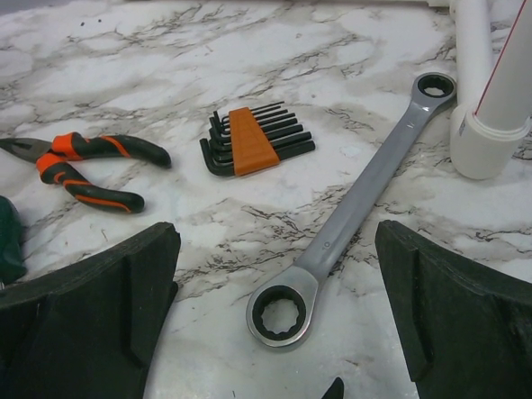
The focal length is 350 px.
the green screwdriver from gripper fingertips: 18.1 cm
